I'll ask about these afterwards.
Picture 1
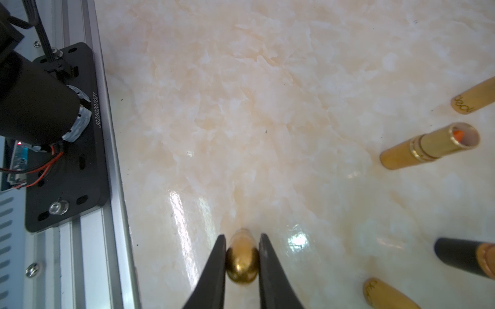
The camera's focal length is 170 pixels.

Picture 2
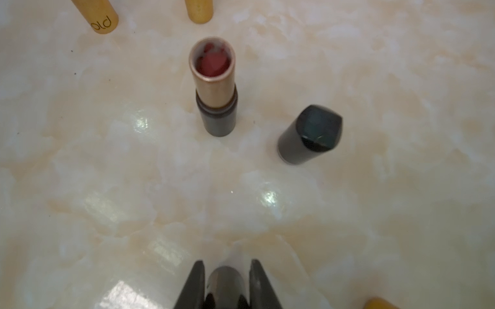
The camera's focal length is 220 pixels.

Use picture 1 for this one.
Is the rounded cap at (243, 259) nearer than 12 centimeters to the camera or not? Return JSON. {"result": true}
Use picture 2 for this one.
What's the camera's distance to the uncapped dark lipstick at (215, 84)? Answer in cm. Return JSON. {"result_cm": 7.7}
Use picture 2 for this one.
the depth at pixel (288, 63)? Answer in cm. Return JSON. {"result_cm": 14.6}
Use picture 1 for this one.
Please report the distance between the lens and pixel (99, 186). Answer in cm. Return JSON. {"result_cm": 15.8}
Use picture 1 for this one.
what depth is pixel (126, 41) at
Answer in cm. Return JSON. {"result_cm": 22.6}
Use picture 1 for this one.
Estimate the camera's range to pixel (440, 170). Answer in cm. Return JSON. {"result_cm": 15.3}
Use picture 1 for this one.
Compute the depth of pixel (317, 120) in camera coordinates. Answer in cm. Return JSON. {"result_cm": 17.4}
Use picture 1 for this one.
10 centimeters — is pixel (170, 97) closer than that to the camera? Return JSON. {"result": false}
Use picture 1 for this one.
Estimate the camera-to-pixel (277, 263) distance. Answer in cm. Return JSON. {"result_cm": 7.5}
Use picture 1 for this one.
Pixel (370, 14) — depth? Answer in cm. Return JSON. {"result_cm": 21.4}
